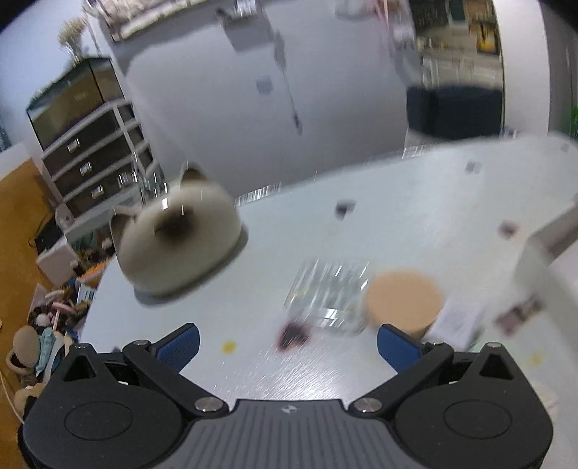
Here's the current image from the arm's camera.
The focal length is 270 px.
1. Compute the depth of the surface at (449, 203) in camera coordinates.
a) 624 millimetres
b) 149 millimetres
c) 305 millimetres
c
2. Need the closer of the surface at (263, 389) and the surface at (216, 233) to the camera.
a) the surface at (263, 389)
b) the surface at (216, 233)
a
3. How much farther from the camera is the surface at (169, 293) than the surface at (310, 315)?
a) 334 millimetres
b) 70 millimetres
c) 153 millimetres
b
